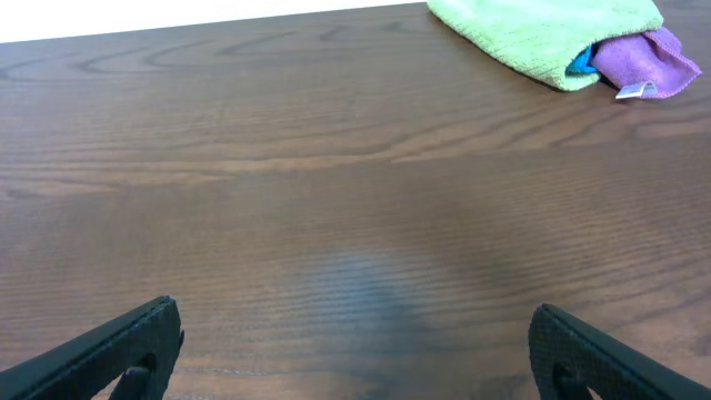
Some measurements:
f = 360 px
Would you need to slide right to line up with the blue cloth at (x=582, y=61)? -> Yes.
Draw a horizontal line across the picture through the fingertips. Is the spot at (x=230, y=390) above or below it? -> Below.
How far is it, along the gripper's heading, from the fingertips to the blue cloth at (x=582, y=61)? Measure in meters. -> 0.312 m.
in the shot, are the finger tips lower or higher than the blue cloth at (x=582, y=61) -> Lower.
